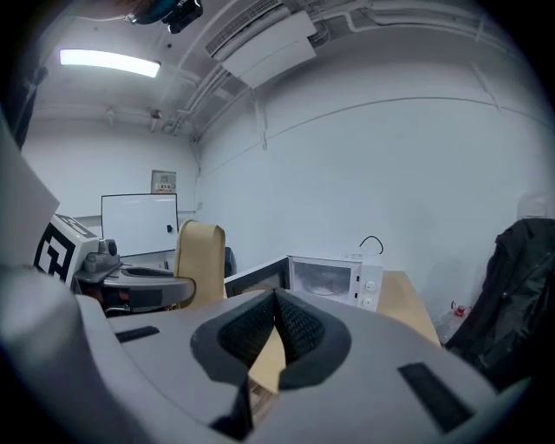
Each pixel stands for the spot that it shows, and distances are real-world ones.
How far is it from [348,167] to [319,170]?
23.4 centimetres

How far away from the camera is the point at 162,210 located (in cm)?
155.1

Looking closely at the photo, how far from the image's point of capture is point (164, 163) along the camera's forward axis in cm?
178.6

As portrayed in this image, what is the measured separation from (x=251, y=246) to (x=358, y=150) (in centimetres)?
144.5

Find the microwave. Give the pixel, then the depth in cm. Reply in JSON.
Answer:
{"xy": [334, 277], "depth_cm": 62.5}

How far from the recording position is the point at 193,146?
2.179 m

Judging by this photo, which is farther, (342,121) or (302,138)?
(302,138)

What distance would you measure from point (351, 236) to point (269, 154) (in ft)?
3.712

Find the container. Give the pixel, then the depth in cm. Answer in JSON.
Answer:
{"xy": [200, 258], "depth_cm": 15.4}

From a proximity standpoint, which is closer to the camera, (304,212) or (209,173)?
(304,212)

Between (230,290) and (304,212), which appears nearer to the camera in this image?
(230,290)

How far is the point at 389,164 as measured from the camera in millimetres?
718

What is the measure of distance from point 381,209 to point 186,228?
3.500ft

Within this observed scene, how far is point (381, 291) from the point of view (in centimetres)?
53.3

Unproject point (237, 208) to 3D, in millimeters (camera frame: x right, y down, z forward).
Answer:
(-523, -174, 1637)

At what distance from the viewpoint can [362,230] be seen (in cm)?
87.3

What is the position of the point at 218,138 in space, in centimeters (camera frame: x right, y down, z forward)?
(-101.1, -141.9, 188.4)

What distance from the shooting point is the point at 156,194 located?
1484mm

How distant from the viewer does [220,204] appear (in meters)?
1.850
